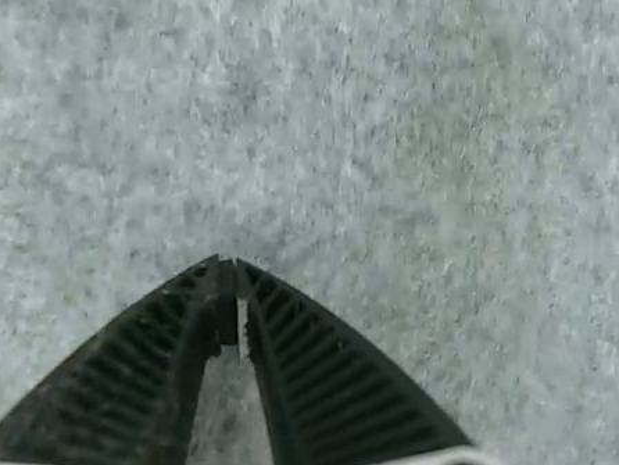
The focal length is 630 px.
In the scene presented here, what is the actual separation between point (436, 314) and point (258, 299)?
0.06 metres

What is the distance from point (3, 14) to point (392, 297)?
104 millimetres

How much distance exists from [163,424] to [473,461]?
0.137 ft

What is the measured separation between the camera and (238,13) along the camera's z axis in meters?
0.13

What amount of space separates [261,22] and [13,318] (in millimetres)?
80

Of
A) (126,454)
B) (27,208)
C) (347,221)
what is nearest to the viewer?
(126,454)

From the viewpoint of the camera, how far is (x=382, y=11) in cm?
14.5

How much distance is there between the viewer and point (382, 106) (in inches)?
5.80

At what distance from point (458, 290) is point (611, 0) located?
87 millimetres

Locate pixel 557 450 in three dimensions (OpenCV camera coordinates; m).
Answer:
(0.065, 0.057, 0.173)

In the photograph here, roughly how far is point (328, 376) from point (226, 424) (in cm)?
5.1

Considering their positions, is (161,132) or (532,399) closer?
(161,132)

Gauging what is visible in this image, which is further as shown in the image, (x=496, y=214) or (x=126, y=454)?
(x=496, y=214)

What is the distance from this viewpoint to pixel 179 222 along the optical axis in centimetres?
13.3

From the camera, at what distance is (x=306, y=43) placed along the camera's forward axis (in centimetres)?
13.9

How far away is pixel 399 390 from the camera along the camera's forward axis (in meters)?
0.10

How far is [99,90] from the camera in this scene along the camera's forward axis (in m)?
0.13

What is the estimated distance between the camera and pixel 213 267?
0.414 feet

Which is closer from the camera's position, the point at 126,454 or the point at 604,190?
the point at 126,454

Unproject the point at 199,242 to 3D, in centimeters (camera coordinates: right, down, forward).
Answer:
(-2.4, 0.2, 13.5)

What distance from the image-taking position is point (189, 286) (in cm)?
12.1

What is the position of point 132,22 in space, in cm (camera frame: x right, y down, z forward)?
(-3.7, -4.3, 12.7)

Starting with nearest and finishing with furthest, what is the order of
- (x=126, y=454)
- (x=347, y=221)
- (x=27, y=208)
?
(x=126, y=454) < (x=27, y=208) < (x=347, y=221)
